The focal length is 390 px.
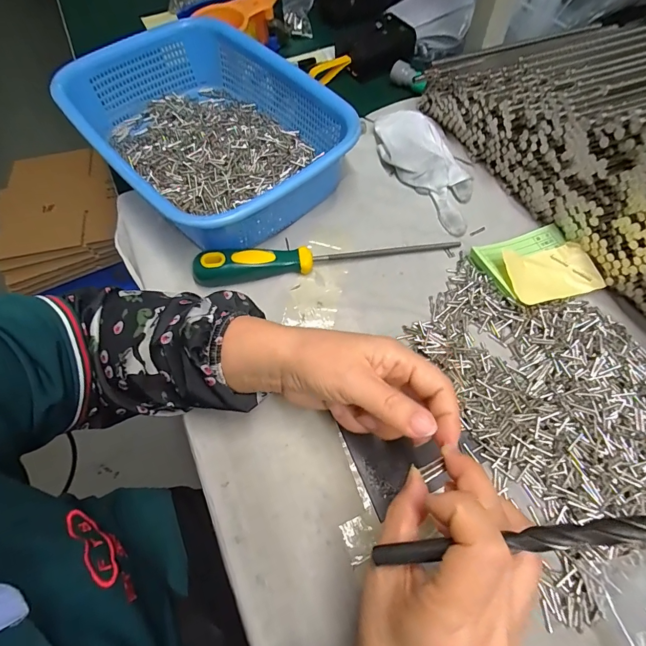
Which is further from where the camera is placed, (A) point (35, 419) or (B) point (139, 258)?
(B) point (139, 258)

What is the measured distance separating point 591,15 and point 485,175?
30.3 cm

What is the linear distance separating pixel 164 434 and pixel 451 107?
79.6 centimetres

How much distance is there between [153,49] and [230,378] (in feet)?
1.318

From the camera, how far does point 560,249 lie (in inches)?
14.33

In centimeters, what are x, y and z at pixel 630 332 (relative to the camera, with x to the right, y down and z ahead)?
(26.8, 0.8, 33.7)

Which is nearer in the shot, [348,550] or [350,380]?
[350,380]

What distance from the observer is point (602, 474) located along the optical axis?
26.7 centimetres

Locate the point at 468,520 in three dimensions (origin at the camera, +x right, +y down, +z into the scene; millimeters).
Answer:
(60, 82, 160)

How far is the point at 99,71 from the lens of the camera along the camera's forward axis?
413 millimetres

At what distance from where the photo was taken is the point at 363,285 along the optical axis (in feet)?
1.190

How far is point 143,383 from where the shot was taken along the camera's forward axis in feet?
0.881

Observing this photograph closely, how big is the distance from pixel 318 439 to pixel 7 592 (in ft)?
0.617

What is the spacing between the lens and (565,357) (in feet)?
1.038

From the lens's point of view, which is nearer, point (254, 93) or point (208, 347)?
point (208, 347)

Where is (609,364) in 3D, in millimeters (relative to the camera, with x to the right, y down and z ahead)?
(229, 33, 308)

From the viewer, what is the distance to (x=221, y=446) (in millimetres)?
290

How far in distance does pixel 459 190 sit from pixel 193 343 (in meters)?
0.315

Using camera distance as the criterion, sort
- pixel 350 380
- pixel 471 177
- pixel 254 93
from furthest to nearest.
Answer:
pixel 254 93 → pixel 471 177 → pixel 350 380

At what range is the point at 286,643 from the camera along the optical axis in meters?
0.237

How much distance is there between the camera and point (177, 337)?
0.256 metres

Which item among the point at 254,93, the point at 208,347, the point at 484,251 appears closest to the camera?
the point at 208,347

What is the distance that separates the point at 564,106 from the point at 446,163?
0.120 metres
